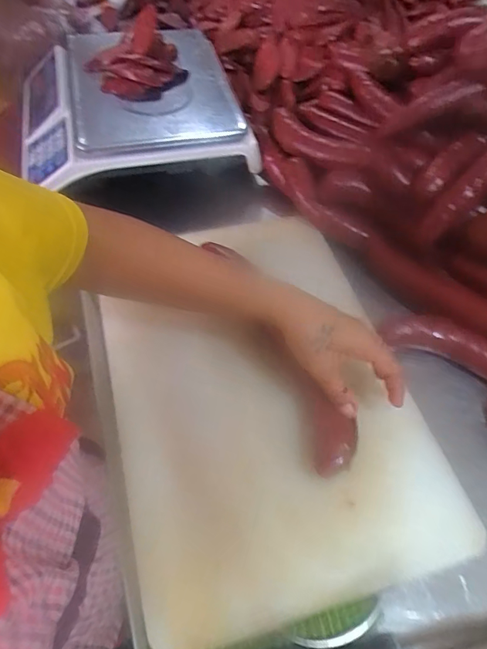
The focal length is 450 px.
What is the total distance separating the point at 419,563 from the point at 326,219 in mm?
415

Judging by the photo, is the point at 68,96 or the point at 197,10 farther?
the point at 197,10

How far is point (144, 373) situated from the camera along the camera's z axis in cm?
48.5

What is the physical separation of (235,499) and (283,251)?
0.328 metres

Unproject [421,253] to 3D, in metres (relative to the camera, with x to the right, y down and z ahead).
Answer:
(0.219, -0.088, 0.551)

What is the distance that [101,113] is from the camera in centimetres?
61.6

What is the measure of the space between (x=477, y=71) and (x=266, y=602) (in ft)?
1.957

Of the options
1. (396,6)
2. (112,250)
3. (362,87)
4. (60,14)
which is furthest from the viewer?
(396,6)

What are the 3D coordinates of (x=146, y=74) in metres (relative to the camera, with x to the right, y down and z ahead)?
(-0.140, -0.363, 0.651)

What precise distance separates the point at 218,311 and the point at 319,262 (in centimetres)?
23.3

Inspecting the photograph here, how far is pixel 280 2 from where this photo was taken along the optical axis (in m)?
0.831

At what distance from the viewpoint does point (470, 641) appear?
359mm

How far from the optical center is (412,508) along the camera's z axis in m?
0.397

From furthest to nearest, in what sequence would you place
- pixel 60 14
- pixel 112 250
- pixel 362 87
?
1. pixel 60 14
2. pixel 362 87
3. pixel 112 250

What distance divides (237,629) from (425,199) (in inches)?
18.52

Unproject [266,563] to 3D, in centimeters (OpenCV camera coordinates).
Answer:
(1.9, 20.1, 37.6)

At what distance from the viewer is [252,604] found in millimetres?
359

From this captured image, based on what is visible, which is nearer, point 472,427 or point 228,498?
point 228,498

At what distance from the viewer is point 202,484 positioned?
0.426 metres

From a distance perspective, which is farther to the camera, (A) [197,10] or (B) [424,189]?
(A) [197,10]

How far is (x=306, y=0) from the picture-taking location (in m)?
0.795

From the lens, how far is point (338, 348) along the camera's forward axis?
38.7cm

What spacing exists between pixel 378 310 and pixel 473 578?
1.008 ft
